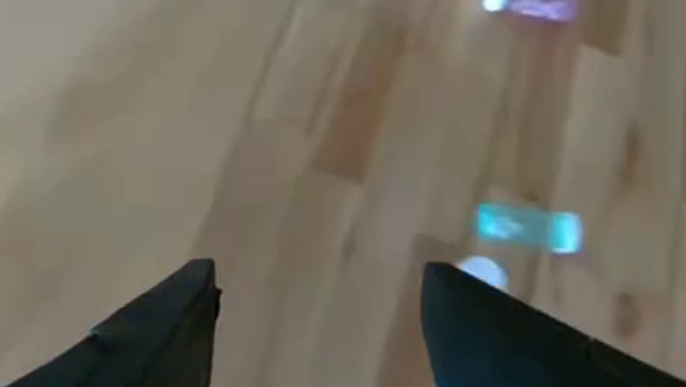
Turning the image 90 degrees clockwise, in which half would the pink bottle near (550, 4) land, bottom or top? Answer: bottom
If someone crossed the pink bottle near (550, 4) over to the gripper's opposite side, would it move left or right as seen by the camera? Answer: left
